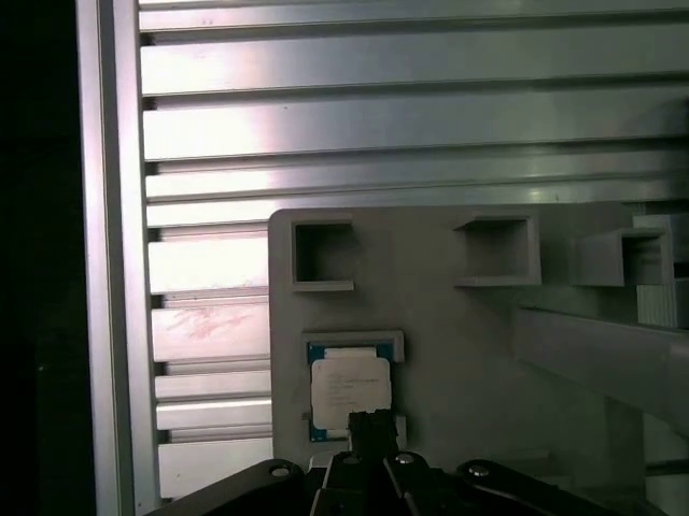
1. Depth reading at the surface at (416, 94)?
Depth: 26.1 centimetres.
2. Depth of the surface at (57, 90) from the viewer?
Close to 105.6 centimetres.
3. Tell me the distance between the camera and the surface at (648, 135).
I'd say 26.3 centimetres.
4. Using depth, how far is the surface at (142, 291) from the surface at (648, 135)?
I get 32.5 centimetres.
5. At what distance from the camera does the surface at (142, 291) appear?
It's about 25.3 centimetres away.
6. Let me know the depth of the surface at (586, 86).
I'd estimate 26.3 centimetres.
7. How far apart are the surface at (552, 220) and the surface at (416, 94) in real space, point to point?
11.3 centimetres or so.
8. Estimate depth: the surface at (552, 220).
I'd say 25.4 centimetres.
